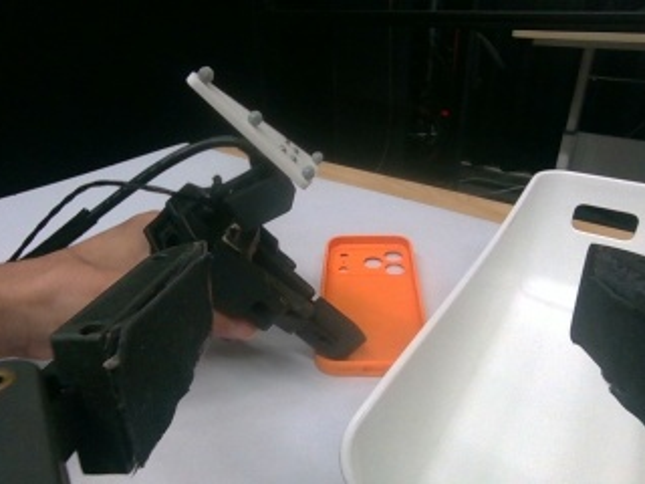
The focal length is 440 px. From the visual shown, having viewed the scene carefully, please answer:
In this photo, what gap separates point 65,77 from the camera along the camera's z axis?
3.582ft

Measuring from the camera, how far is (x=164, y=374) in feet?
0.246

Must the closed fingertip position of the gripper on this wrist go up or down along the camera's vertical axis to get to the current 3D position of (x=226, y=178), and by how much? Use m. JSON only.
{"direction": "up", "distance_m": 0.088}

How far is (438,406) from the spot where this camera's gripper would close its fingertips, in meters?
0.122

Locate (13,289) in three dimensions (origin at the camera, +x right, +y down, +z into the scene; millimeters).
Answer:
(-146, 22, 214)

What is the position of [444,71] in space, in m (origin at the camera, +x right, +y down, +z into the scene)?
(0.574, -0.799, 2.014)

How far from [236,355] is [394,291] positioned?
12.8 cm

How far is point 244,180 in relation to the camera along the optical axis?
223 mm

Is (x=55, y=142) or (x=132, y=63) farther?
(x=132, y=63)

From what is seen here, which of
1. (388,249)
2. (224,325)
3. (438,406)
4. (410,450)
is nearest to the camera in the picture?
(410,450)

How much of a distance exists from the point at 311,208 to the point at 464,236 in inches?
6.56

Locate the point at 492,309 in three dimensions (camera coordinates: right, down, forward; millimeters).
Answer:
(102, 40, 256)

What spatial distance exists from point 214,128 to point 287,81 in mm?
317

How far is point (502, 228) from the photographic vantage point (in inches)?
9.08

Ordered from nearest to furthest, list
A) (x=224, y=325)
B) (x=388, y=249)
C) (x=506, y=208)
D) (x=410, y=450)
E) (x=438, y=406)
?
(x=410, y=450), (x=438, y=406), (x=224, y=325), (x=388, y=249), (x=506, y=208)

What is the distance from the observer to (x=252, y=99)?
1.652 m

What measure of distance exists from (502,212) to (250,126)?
0.382 metres

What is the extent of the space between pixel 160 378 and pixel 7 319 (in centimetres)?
18.7

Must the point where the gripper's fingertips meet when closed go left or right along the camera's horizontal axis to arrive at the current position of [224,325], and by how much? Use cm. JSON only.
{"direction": "left", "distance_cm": 6.6}

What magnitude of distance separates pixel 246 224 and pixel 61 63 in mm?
1110

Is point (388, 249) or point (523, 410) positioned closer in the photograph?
point (523, 410)

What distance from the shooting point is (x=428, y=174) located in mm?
1951

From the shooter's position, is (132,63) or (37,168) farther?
(132,63)

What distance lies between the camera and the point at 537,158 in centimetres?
210.4

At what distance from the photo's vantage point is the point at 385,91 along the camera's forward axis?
1.531m

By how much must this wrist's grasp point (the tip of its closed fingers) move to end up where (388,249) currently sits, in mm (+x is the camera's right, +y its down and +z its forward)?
(44, 0, 283)

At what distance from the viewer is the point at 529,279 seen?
331mm
